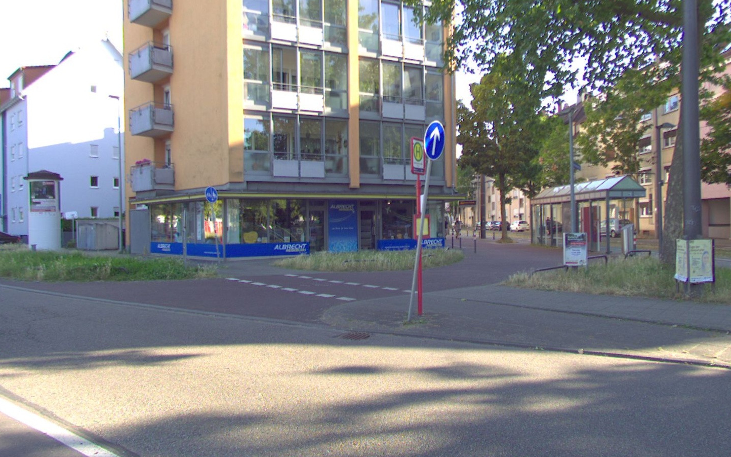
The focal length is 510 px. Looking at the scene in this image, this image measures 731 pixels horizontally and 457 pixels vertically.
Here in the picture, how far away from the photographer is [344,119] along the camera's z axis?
862 inches

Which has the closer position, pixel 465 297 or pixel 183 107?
pixel 465 297

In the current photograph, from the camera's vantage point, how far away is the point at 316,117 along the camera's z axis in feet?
69.9

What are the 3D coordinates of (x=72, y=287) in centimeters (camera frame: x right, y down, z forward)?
(-807, 157, 1397)

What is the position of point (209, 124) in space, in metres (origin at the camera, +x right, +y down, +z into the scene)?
(-6.69, -4.35, 21.66)

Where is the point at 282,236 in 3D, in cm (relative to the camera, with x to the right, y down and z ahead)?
(-395, 35, 2395)

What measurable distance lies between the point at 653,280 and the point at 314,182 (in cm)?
1330

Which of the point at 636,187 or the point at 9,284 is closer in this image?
the point at 9,284

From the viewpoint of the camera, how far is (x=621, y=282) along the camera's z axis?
12.0m

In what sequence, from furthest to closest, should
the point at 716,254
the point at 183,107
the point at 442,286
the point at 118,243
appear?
the point at 118,243, the point at 183,107, the point at 442,286, the point at 716,254

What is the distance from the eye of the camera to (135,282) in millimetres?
14642

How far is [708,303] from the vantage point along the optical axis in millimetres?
9743

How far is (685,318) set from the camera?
806 centimetres

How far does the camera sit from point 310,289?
13.0 metres

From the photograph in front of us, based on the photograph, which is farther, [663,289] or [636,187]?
[636,187]

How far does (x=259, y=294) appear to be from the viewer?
12218mm

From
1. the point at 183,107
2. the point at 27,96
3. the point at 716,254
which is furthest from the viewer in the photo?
the point at 27,96

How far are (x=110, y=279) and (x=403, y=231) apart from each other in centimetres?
1645

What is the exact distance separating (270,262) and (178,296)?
9.08 m

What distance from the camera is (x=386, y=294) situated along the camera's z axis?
39.1 feet

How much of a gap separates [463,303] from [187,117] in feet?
57.7

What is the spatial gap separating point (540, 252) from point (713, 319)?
52.1 feet

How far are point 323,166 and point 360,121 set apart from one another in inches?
107
